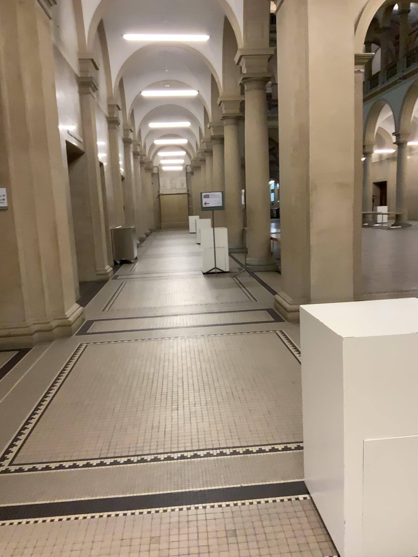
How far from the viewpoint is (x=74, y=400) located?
374 cm

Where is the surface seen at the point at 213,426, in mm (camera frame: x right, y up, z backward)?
(24, -1026, -3191)

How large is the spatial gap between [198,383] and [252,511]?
173cm

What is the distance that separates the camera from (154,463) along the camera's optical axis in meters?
2.77

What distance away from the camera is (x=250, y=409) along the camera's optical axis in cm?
345

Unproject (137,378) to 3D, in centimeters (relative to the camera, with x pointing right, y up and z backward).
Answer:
(-65, -91, -414)

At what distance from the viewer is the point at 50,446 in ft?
9.95

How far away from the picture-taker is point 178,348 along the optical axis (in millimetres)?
4949

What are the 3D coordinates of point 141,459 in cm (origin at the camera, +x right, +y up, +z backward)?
(-41, -111, -282)

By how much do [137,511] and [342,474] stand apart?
1087 mm

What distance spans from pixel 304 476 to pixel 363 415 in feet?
2.43

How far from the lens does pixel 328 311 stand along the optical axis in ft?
7.14

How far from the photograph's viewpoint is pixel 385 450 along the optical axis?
1.85m

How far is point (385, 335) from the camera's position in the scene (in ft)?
5.86

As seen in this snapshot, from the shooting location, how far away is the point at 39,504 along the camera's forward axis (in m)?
2.43

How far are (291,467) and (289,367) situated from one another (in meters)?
1.67

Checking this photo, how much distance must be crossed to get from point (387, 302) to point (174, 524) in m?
1.49
